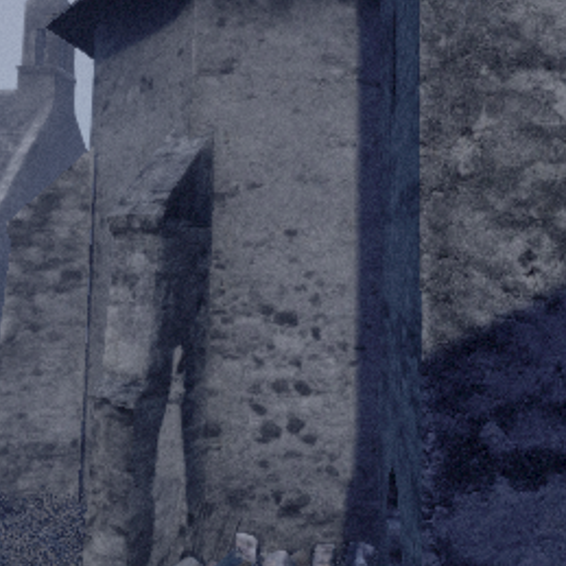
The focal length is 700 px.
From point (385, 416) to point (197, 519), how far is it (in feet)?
9.66

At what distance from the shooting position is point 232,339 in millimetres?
8472

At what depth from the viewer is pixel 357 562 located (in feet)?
26.2

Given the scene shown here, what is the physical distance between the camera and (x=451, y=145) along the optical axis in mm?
4059

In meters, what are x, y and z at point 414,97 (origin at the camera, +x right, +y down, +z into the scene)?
(0.85, -1.21, 4.32)

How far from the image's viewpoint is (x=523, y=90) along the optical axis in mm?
4016

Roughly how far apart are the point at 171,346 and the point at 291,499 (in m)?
2.30

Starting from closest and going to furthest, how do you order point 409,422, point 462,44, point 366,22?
point 462,44 → point 409,422 → point 366,22

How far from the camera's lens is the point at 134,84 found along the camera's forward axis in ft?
31.8

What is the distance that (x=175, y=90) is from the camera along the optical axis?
867 cm

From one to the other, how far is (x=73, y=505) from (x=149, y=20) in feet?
21.3

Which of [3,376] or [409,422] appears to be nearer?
[409,422]

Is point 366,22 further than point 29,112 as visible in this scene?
No

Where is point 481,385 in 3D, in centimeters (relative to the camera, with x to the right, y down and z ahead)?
(116, 56, 410)

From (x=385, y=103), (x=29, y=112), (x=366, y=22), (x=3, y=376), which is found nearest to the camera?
(x=385, y=103)

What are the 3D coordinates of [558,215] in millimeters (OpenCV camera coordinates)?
(1642, -420, 4029)

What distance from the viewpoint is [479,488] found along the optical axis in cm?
412

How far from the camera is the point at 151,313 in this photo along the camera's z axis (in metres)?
7.54

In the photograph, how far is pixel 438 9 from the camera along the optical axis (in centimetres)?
403

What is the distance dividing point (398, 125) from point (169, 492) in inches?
189

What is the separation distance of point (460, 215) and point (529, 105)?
79 cm

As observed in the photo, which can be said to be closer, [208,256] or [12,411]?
[208,256]

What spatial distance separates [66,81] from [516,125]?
2325cm
